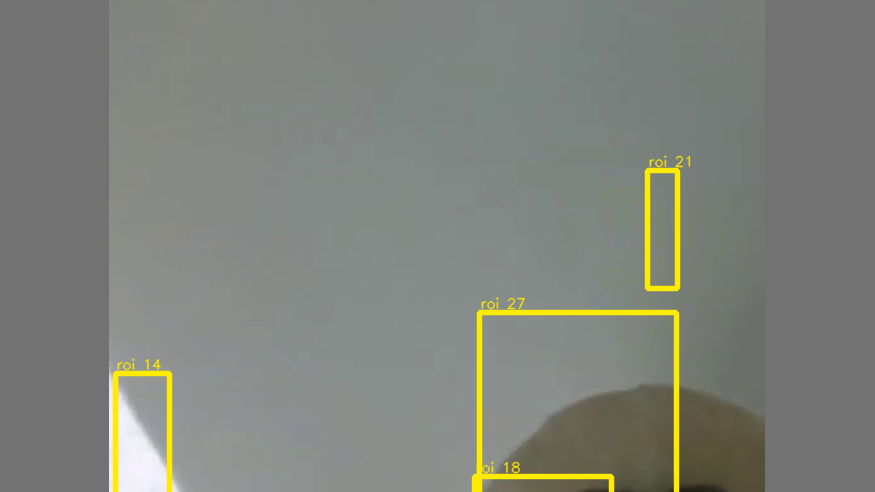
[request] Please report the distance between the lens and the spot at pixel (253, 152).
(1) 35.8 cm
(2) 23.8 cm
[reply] (2)
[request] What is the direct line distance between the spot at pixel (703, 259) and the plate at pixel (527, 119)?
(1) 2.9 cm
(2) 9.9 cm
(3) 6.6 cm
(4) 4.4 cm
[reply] (4)
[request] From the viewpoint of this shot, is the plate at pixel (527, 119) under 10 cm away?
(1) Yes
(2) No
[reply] (2)
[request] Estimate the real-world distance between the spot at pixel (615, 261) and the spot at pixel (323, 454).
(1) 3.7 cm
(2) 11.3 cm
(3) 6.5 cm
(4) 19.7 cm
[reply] (3)
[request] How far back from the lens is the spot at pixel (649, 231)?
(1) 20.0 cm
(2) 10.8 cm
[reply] (1)
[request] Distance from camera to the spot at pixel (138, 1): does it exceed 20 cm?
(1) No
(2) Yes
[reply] (2)
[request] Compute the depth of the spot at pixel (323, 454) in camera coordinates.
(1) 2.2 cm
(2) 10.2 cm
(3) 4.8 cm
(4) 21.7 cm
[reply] (4)
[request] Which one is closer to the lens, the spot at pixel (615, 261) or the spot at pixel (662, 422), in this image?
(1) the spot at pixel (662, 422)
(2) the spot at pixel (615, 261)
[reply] (1)
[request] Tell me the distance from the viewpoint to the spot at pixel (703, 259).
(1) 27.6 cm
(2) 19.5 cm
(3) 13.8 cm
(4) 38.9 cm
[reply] (2)
